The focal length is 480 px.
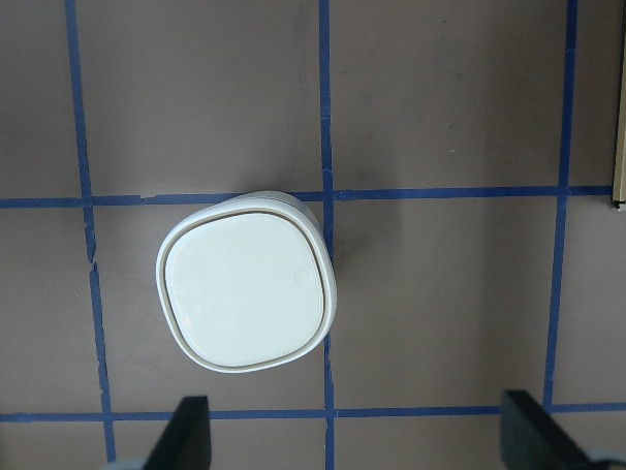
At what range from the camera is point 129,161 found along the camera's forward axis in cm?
47.6

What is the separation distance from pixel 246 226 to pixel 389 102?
0.684 feet

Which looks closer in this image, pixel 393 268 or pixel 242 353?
pixel 242 353

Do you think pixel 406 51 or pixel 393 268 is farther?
pixel 393 268

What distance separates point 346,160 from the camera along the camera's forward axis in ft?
1.551

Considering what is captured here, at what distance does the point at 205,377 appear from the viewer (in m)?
0.522

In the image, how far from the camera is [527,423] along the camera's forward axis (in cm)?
12.7

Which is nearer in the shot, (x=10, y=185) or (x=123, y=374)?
(x=10, y=185)

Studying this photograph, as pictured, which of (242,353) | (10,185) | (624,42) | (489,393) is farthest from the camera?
(489,393)

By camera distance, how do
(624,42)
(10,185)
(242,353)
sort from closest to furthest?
(242,353) → (624,42) → (10,185)

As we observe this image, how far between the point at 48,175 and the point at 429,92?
0.386 meters

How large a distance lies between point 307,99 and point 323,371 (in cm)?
28.4

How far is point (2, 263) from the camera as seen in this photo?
49.9 cm

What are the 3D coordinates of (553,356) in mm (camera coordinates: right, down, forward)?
(258, 131, 509)

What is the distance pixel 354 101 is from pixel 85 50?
10.33 inches

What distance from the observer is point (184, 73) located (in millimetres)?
459

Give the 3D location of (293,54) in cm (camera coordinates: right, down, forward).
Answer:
(-1.8, -17.3, 45.4)

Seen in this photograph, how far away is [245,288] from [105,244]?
21.3 cm

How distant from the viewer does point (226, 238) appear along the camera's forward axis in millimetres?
348

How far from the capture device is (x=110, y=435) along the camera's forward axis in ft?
1.766

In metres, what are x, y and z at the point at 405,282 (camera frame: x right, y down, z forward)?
(0.096, 0.049, 0.496)

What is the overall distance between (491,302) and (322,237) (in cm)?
19.0

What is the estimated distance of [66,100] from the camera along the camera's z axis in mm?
464
